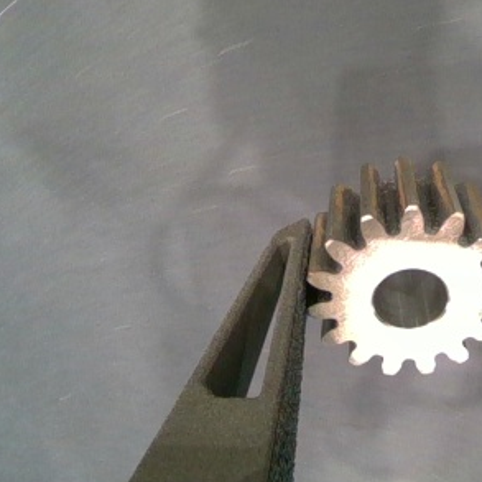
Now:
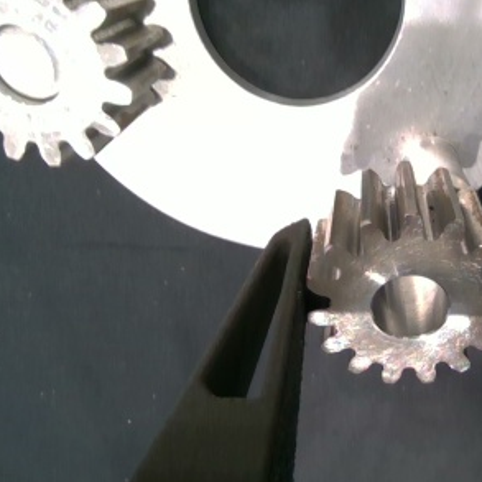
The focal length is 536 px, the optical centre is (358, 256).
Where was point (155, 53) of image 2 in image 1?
out of view
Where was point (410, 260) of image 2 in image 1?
moved
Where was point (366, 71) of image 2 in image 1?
out of view
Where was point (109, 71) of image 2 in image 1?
out of view
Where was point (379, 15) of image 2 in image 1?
out of view
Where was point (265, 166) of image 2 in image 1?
out of view
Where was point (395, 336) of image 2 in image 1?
moved
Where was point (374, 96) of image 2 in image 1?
out of view
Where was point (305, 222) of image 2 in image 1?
on the gripper
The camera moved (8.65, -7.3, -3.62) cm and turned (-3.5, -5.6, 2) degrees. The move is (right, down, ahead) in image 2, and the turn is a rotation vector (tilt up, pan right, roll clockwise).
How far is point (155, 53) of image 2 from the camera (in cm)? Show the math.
Match in image 1: out of view, so can't triangulate
Depth by eye ≈ 13.1 cm
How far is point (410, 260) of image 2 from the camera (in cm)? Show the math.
Match in image 1: it moved, so can't triangulate
Depth by eye ≈ 10.2 cm
